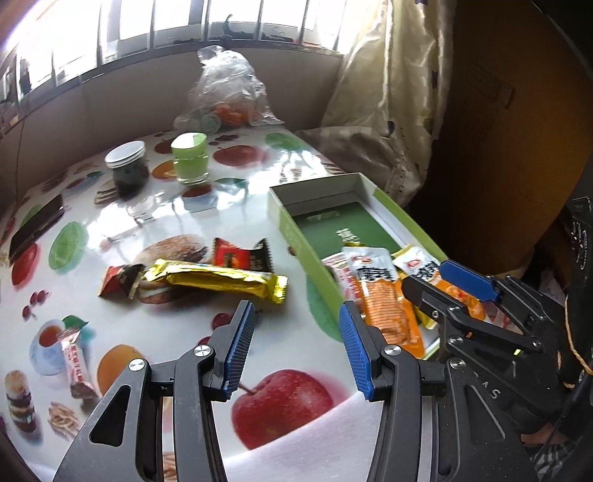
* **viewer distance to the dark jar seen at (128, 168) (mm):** 261
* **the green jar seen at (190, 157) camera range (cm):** 28
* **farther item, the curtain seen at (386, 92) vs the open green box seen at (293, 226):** curtain
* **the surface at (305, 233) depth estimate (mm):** 266
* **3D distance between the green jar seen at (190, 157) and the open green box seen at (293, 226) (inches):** 7
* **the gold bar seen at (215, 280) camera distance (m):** 0.19
